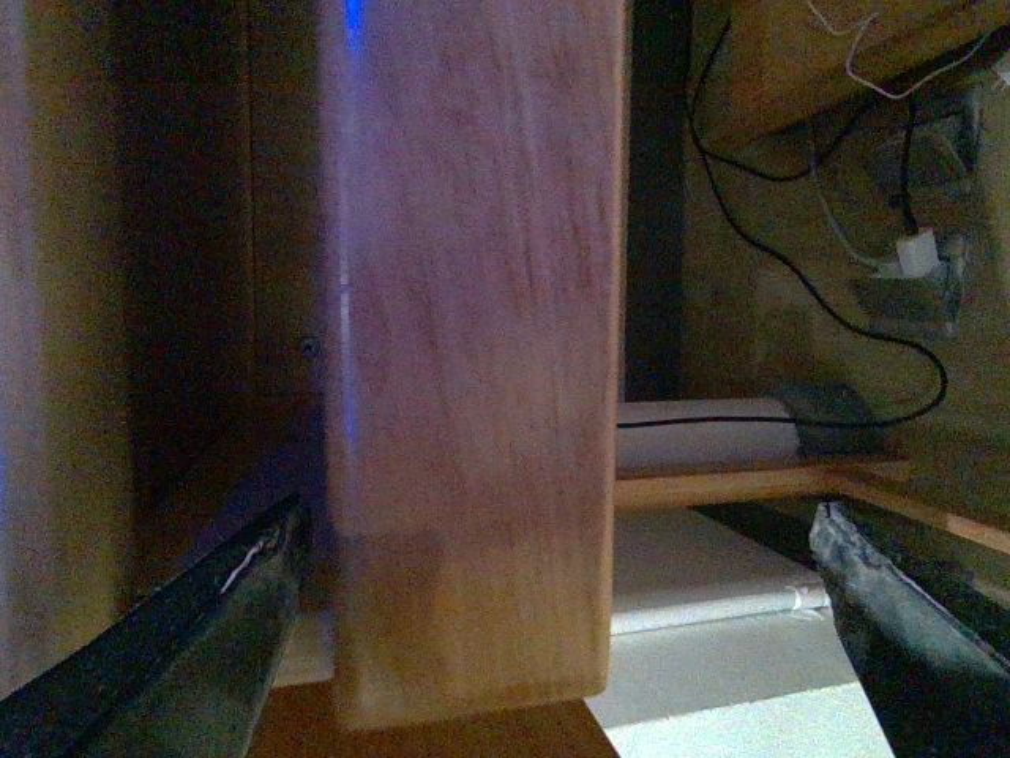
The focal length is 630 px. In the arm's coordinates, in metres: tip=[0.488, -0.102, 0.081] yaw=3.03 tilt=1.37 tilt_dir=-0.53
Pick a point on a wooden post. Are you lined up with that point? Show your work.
Wooden post: pixel (466, 363)
Where the gripper would land, going straight down: (559, 520)
Gap right in the picture ≈ 0.008 m (measured in the arm's xy plane; from this camera angle, the point appears left of the landing spot)
Gap up in the picture ≈ 0.025 m
Picture right, in the arm's axes = (cos(yaw), sin(yaw)) = (cos(3.03), sin(3.03)) = (-0.994, 0.111)
Picture up, in the arm's axes = (-sin(yaw), cos(yaw)) = (-0.111, -0.994)
Move = gap right × picture right + gap up × picture up = 0.008 × (-0.994, 0.111) + 0.025 × (-0.111, -0.994) = (-0.011, -0.024) m
Target = tip + move = (0.488, -0.102) + (-0.011, -0.024) = (0.477, -0.126) m
Length of the move = √((-0.011)² + (-0.024)²) = 0.026 m
Lined up (within 0.02 m)? 0.026 ≥ 0.02, so no
